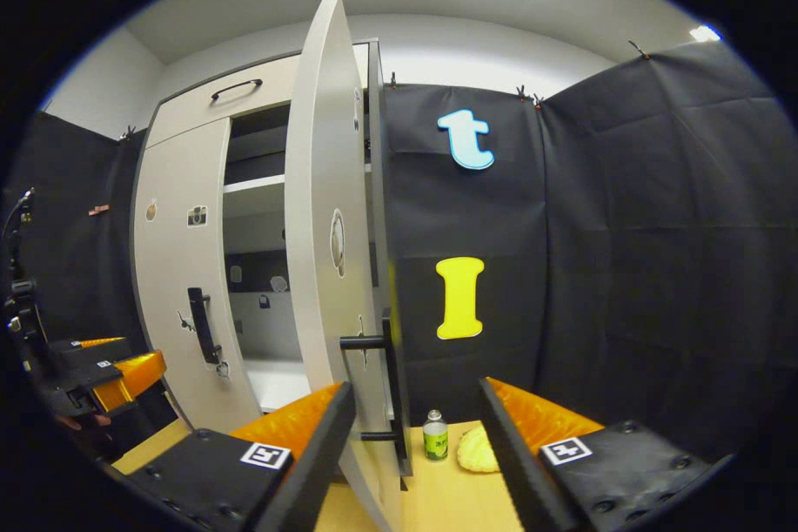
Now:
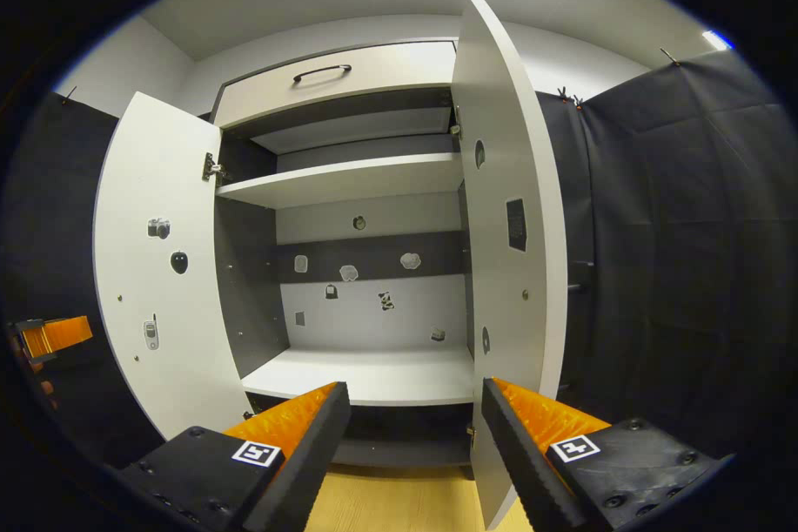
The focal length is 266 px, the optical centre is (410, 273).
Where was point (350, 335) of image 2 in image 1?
[282, 344]
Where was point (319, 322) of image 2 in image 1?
[255, 330]
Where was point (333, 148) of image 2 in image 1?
[265, 159]
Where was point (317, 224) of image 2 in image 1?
[249, 235]
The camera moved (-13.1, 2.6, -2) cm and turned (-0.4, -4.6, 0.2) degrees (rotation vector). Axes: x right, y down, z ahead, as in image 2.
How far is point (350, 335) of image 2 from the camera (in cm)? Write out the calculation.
In image 1: (282, 344)
Lens distortion: too large to triangulate
Depth by eye ≈ 66.1 cm
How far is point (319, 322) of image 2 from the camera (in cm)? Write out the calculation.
In image 1: (255, 330)
Lens distortion: too large to triangulate
Depth by eye ≈ 65.6 cm
